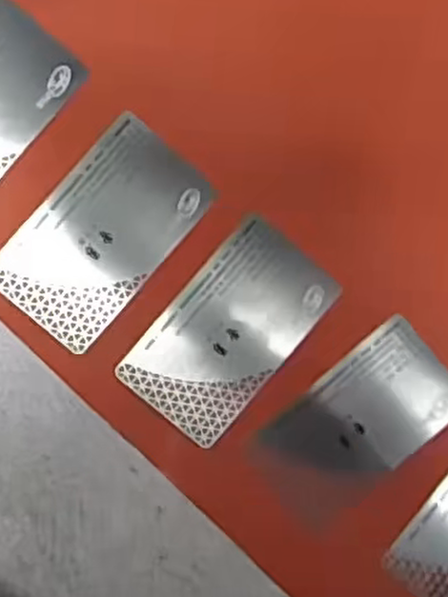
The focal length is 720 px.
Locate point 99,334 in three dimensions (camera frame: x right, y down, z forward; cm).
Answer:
(-5.0, 1.5, 28.9)

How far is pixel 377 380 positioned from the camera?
0.973 feet

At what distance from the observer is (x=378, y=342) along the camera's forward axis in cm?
29.8

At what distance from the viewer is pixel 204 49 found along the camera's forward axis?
0.285m

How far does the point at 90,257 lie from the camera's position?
289 millimetres

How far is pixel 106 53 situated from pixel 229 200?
75 mm

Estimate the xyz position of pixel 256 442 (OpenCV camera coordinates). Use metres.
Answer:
(0.014, 0.060, 0.294)

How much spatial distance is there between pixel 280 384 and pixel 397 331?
0.054 m

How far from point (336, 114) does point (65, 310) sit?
0.133 metres

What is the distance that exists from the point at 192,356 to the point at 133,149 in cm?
8.7

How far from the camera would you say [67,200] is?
28.7 centimetres

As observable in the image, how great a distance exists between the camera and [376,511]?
29.8 centimetres

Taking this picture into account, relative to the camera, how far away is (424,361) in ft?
0.977

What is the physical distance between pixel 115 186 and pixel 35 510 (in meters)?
0.140

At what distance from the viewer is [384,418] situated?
0.974 feet

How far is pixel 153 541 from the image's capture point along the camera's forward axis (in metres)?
0.301

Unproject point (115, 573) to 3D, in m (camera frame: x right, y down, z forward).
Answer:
(-0.046, 0.118, 0.301)

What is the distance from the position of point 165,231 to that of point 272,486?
0.374 ft
